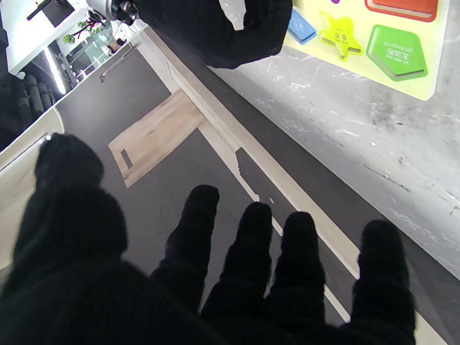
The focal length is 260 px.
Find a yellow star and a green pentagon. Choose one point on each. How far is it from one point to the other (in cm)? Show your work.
Yellow star: pixel (340, 39), depth ≈ 23.0 cm
Green pentagon: pixel (397, 51), depth ≈ 19.0 cm
Offset in the image plane ≈ 3.6 cm
Depth offset = 23.0 − 19.0 = 4.0 cm
Straight-line distance = √(offset in the image plane² + depth offset²) = √(3.6² + 4.0²) = 5.4 cm
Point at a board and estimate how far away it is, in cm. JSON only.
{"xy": [422, 88], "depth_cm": 19.5}
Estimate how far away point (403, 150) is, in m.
0.278
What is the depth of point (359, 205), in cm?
49.2
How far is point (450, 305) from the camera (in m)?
0.386
